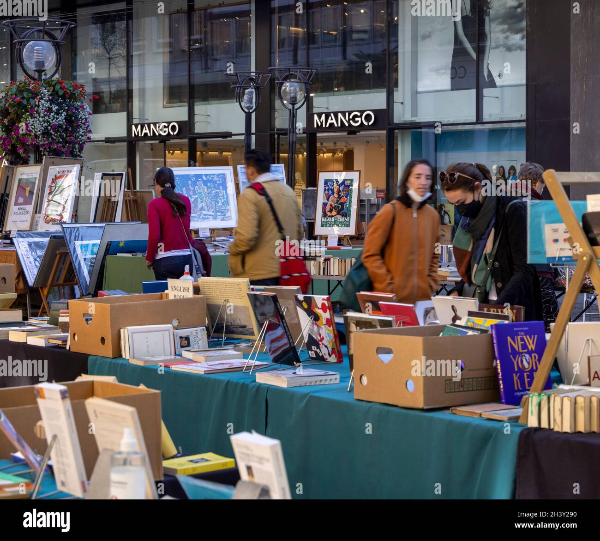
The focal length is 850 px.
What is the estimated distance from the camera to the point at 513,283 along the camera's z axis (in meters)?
3.94

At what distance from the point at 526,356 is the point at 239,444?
1589 mm

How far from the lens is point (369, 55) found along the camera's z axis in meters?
15.8

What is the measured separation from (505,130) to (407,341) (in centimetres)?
1220

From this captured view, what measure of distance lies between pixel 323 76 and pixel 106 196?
21.1 feet

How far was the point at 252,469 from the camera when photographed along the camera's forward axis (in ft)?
5.04

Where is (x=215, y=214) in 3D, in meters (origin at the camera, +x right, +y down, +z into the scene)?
(-1.01, -0.68, 10.18)

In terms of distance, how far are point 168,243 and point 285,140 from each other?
10.4 metres

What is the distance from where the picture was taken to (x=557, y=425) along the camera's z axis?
2469 mm

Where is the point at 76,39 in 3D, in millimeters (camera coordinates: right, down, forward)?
(-5338, -5520, 20281)

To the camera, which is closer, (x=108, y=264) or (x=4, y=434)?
(x=4, y=434)

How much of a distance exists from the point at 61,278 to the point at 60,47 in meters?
2.60

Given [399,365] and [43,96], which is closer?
[399,365]

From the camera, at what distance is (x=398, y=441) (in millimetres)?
2758

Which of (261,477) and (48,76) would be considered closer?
(261,477)

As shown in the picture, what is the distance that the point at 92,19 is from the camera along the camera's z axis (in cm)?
1988

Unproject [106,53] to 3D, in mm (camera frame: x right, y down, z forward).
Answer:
(-4521, -5054, 19797)

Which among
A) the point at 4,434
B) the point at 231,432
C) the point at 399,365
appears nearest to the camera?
the point at 4,434

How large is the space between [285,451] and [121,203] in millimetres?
8417

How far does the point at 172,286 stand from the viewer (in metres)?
4.53

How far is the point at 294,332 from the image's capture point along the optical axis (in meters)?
3.99

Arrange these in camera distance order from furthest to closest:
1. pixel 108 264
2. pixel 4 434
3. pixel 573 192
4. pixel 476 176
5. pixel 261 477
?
pixel 573 192, pixel 108 264, pixel 476 176, pixel 4 434, pixel 261 477

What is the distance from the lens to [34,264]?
7773 mm
